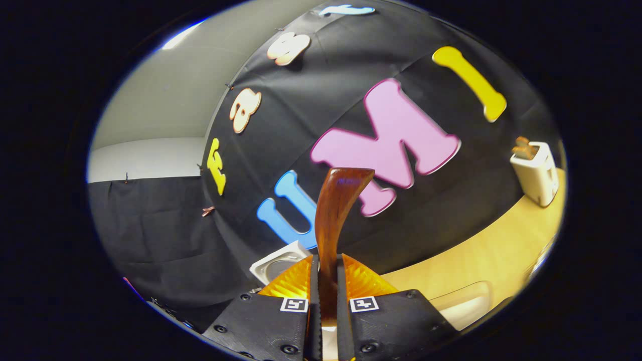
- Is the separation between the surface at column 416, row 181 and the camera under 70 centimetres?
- yes
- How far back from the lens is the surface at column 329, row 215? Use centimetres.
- 11 centimetres.
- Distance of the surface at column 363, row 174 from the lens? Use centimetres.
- The camera is 10 centimetres from the surface at column 363, row 174.
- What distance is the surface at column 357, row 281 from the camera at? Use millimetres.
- I'd say 90 millimetres.
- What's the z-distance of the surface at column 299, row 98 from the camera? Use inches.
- The depth is 18 inches.
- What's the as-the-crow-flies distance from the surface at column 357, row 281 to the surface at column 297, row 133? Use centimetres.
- They're about 50 centimetres apart.
